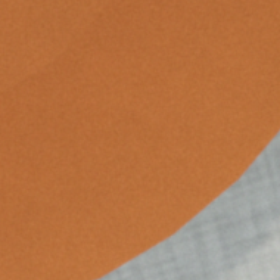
I want to know how far the spot at (265, 189) is from the spot at (46, 260). Measure in centimetres.
Answer: 6.8 centimeters
Check whether the distance from the camera to the spot at (46, 260) is below 30 centimeters. (Y/N)
Answer: Y
What's the camera depth reading for the spot at (94, 173)? Measure in centimetres.
Answer: 16.9 centimeters
Please tell me the depth of the spot at (243, 2) as seen from the camera. Measure in centimetres.
Answer: 16.8 centimeters
